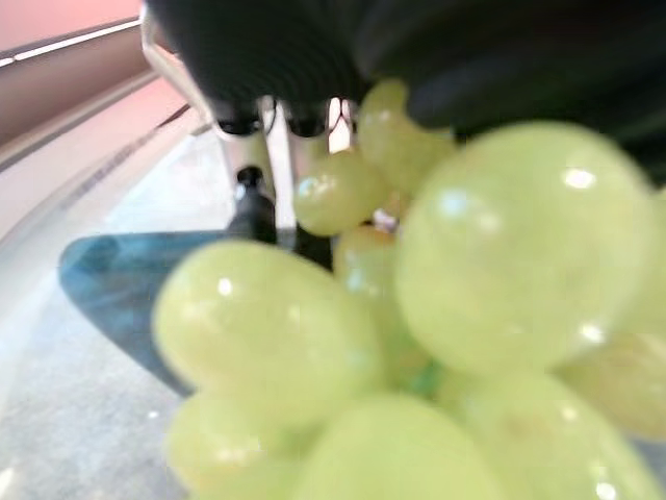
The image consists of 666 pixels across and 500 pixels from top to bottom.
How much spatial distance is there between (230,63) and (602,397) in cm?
10.0

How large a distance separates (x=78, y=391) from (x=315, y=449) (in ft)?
0.52

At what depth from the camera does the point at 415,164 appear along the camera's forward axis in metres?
0.08

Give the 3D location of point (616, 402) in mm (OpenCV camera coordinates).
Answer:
(52, 26, 61)

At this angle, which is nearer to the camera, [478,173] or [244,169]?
[478,173]

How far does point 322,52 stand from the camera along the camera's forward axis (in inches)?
2.60

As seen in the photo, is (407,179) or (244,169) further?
(244,169)

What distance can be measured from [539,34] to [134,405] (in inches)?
7.02

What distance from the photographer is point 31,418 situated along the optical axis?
0.474 feet

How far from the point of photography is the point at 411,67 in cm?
5.5

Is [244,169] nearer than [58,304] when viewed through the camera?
Yes

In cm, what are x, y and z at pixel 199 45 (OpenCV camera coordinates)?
(-2.9, -4.6, 6.7)

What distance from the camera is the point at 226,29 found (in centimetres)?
6.3

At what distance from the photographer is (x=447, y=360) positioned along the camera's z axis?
0.199 ft

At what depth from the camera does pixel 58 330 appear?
18.1 cm

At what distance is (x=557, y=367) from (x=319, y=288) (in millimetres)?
48

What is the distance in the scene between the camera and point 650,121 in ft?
0.15
